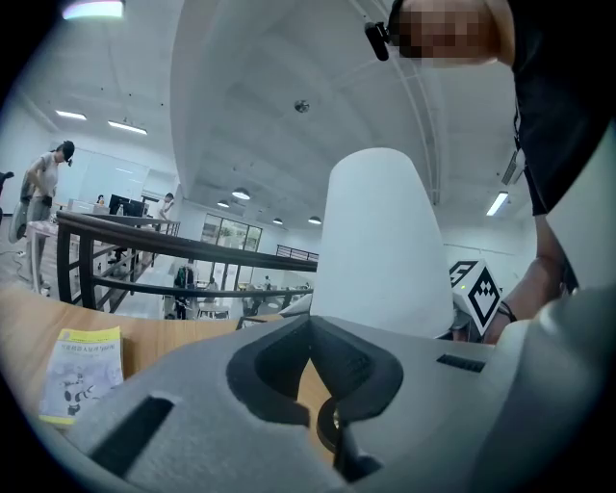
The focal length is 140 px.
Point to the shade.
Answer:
(379, 240)

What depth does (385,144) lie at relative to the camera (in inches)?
105.26

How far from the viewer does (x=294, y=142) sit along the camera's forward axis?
3327 millimetres

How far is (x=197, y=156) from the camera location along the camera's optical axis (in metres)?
3.911

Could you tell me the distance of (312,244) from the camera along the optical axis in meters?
7.080

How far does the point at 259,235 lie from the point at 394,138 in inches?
281.24

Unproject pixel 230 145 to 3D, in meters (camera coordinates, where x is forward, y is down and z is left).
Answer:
(3.526, -2.930, 2.291)

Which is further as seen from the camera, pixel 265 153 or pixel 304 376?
pixel 265 153

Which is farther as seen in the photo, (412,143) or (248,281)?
(248,281)

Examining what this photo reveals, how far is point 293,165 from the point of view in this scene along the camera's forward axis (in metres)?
4.316

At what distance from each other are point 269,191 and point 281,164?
2054 millimetres

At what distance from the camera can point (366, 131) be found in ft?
8.131

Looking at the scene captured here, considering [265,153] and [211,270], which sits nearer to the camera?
[265,153]

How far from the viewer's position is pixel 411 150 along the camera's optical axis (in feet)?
8.269

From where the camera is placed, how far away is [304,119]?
253.3 cm

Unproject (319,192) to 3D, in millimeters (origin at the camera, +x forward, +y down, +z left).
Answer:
(5797, -2170, -466)

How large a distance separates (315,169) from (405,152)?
2665mm

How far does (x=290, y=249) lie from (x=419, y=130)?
674.2cm
